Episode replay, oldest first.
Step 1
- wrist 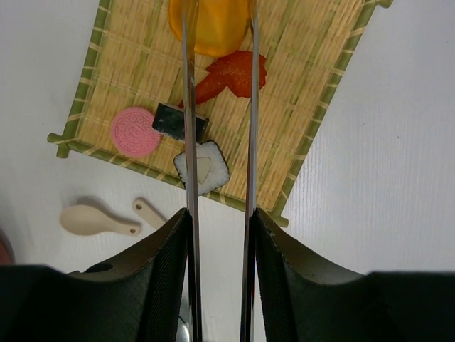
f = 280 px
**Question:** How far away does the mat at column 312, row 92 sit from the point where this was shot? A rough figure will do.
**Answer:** around 25 cm

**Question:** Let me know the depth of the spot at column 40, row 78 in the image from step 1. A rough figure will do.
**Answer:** around 25 cm

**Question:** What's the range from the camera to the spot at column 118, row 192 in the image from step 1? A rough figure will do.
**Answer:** around 28 cm

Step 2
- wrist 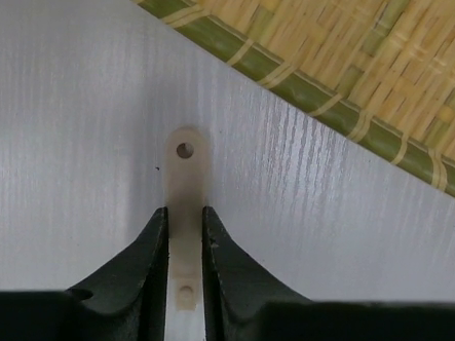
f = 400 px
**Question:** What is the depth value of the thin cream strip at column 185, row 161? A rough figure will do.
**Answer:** around 14 cm

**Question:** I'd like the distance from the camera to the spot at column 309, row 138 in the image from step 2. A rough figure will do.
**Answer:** around 15 cm

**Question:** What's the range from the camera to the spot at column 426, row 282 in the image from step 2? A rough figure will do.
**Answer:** around 17 cm

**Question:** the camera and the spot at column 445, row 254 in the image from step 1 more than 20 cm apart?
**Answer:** yep

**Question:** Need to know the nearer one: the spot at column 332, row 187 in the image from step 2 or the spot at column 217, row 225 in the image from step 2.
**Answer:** the spot at column 217, row 225 in the image from step 2

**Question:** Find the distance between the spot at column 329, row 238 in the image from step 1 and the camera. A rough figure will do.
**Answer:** around 29 cm

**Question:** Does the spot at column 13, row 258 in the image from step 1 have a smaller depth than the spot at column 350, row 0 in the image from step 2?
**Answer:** nope

